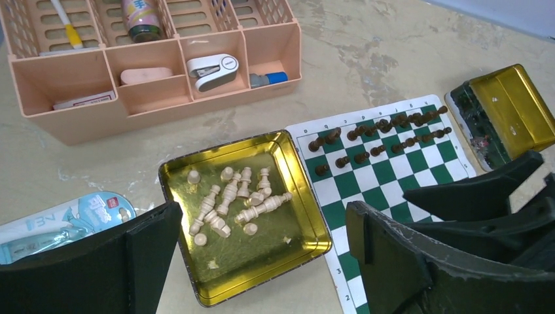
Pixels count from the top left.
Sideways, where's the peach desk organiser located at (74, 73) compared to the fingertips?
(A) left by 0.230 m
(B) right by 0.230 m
A
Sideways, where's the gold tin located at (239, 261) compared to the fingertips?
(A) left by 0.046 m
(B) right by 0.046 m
A
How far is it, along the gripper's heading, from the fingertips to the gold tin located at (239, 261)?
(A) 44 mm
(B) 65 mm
B
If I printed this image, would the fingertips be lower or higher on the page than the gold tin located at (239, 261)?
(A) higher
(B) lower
A
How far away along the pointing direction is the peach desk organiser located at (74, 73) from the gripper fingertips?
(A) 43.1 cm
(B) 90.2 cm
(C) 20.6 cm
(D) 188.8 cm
C
